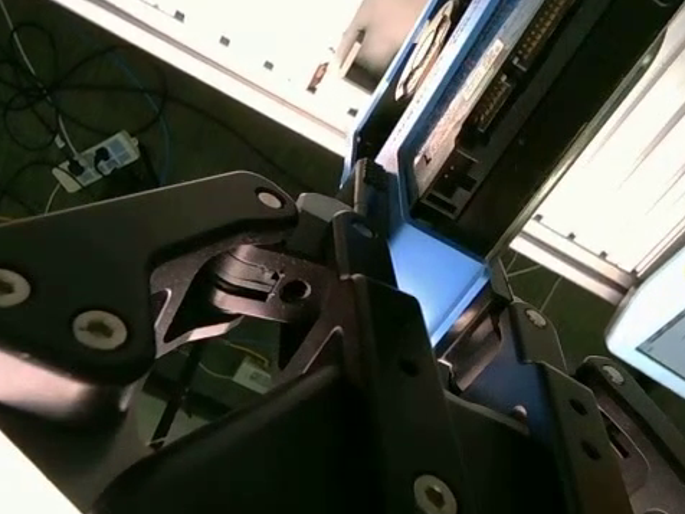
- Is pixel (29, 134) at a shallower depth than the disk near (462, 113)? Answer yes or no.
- no
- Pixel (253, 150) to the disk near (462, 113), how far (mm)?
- 1324 millimetres
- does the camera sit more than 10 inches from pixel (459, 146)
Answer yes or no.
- no
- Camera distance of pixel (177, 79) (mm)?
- Roughly 1340 millimetres from the viewpoint.
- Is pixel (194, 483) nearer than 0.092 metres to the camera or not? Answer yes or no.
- yes
